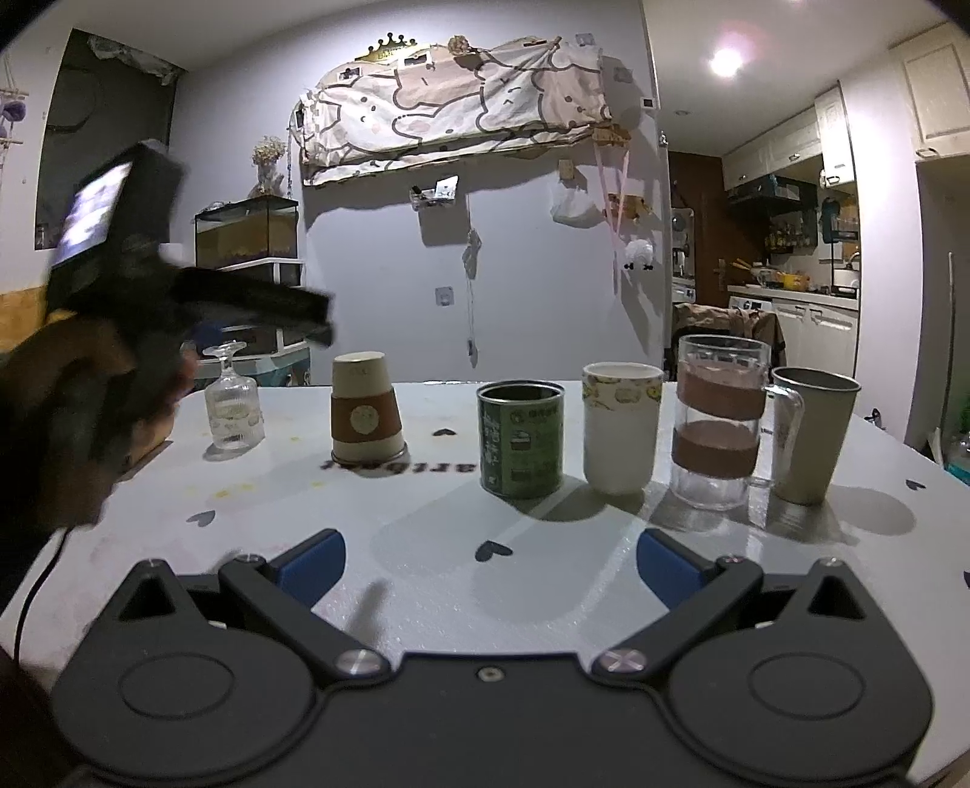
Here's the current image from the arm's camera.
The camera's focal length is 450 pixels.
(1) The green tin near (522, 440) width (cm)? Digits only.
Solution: 6.8
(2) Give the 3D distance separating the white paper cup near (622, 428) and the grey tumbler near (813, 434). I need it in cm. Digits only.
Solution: 15.4
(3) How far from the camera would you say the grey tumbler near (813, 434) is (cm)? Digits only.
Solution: 28.1
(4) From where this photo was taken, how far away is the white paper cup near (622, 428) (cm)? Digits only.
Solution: 32.9
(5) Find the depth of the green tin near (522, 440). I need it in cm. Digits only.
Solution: 34.6
